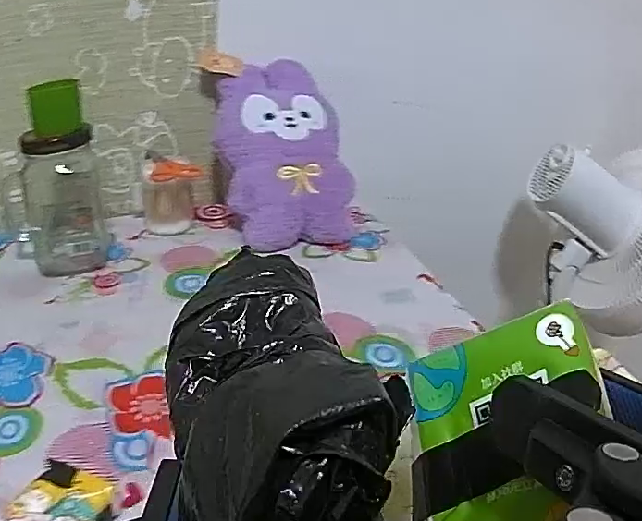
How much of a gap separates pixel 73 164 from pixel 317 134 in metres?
0.248

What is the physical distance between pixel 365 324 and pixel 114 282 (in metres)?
0.236

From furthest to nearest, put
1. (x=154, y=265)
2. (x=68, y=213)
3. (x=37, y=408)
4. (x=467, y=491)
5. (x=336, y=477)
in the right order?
(x=154, y=265) > (x=68, y=213) > (x=37, y=408) > (x=467, y=491) > (x=336, y=477)

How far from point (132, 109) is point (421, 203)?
0.411 metres

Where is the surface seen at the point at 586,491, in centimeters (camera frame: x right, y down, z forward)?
(4.5, 3.7, 8.2)

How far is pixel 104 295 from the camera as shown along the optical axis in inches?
19.27

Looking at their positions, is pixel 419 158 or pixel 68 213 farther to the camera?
pixel 419 158

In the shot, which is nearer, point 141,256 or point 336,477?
point 336,477

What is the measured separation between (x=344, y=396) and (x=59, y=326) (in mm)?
422

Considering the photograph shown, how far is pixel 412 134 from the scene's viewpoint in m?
0.746

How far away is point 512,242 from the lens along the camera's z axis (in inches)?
35.13

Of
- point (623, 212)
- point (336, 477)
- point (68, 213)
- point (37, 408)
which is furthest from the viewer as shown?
point (623, 212)

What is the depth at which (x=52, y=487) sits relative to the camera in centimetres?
26.6

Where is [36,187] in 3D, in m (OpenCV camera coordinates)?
(-0.257, -0.073, 0.474)

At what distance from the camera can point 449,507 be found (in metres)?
0.140

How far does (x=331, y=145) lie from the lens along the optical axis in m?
0.602

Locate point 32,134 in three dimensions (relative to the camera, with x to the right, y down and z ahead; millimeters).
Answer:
(-262, -124, 473)

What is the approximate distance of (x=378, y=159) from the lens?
0.745 metres

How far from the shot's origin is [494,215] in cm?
85.5

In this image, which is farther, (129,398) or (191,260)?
(191,260)

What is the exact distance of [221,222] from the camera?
63.5 cm

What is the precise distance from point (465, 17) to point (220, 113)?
358 mm

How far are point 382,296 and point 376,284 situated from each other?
0.068 ft
